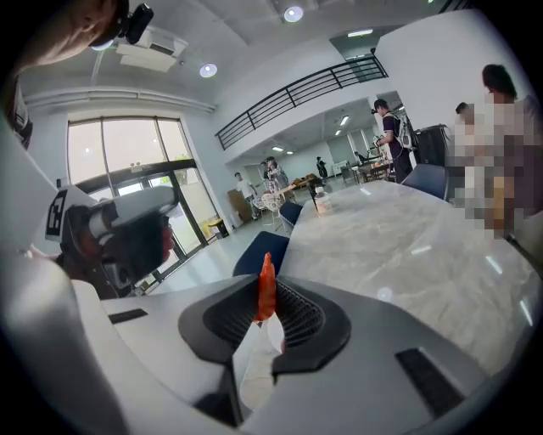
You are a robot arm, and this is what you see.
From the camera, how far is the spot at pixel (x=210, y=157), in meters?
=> About 4.176 m
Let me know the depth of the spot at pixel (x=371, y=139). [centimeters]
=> About 557.5 cm
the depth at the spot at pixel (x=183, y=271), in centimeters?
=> About 254.9 cm
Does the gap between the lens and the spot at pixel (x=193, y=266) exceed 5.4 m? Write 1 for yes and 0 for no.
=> 0
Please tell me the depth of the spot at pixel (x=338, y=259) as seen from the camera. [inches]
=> About 13.2 in
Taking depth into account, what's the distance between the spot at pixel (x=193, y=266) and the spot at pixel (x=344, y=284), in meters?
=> About 3.297 m
